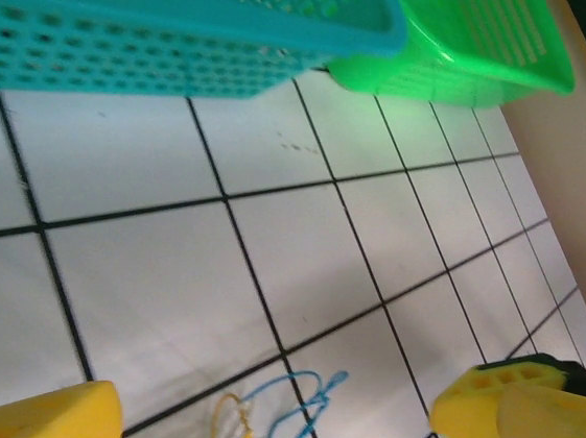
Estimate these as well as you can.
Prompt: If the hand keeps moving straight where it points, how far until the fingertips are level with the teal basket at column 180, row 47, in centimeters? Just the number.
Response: 13.2

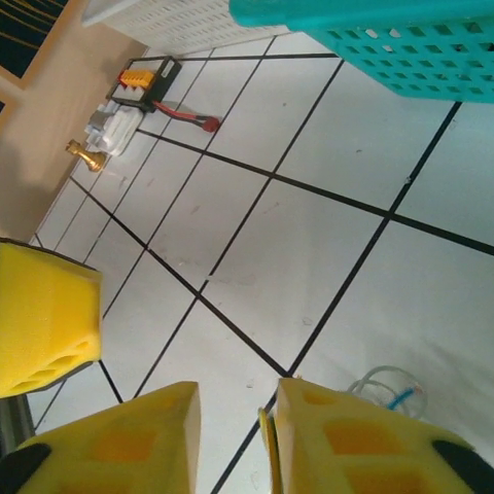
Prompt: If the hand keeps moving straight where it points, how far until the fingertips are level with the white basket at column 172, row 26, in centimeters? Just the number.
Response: 38.1

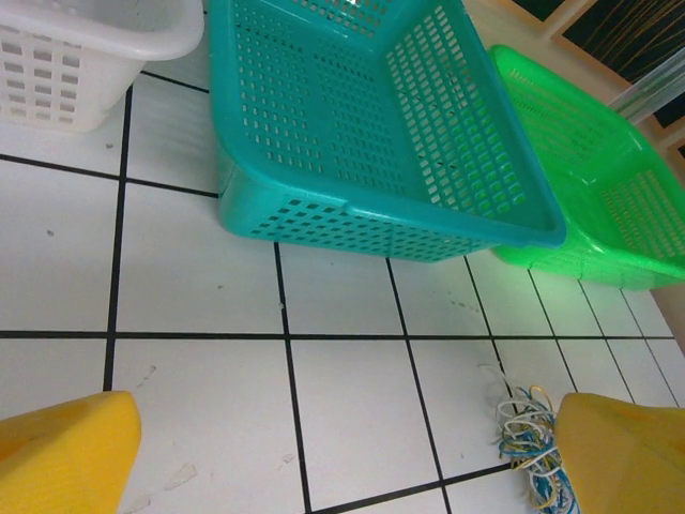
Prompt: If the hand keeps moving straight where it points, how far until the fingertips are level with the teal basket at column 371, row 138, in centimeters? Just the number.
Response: 35.3

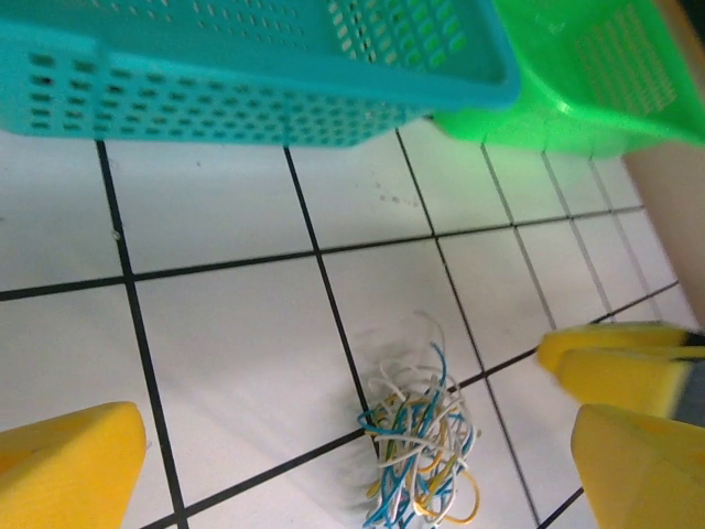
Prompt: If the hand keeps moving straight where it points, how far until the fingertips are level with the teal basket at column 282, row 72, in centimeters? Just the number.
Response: 8.0

